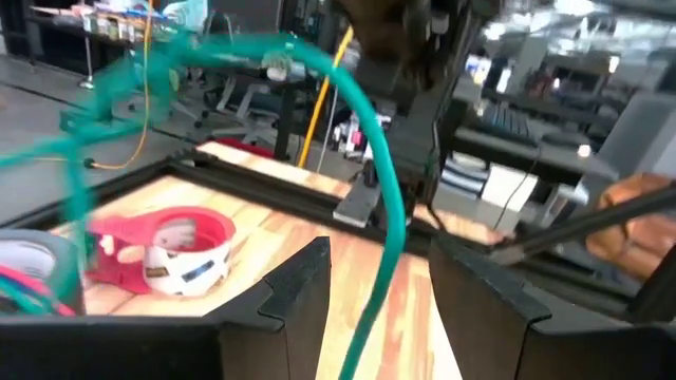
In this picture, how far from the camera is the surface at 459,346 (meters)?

0.082

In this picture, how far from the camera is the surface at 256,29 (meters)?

3.102

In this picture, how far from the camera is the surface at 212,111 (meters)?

3.128

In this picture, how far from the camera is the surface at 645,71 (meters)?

2.994

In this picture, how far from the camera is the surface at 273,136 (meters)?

2.793

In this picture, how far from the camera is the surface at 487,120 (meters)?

0.822

